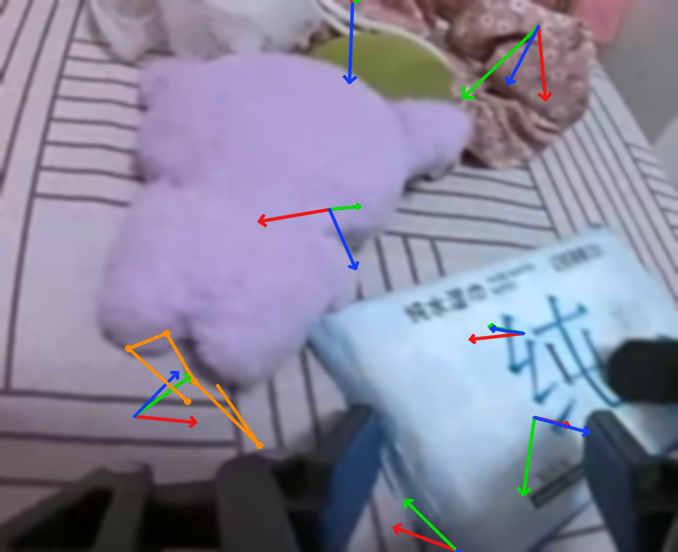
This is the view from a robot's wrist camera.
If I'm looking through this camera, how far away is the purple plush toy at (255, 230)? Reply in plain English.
The camera sees the purple plush toy at (255, 230) at a depth of 6.3 inches.

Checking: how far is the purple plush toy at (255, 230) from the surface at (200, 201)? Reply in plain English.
The segment joining the purple plush toy at (255, 230) and the surface at (200, 201) has a length of 0.6 inches.

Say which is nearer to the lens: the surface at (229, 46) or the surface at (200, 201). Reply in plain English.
In the comparison between the surface at (229, 46) and the surface at (200, 201), the closer to the camera is the surface at (200, 201).

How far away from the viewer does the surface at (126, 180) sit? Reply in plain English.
Looking through the camera, the surface at (126, 180) is about 7.7 inches away.

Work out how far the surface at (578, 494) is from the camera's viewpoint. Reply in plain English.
The estimated depth of the surface at (578, 494) from the camera is 6.5 inches.

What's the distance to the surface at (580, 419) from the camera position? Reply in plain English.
From the lens, the surface at (580, 419) is about 6.9 inches away.

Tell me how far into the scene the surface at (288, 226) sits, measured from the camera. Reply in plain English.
The distance between the lens and the surface at (288, 226) is 6.4 inches.

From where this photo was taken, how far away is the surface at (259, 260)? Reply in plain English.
From the look of it, the surface at (259, 260) is 6.2 inches from the camera.

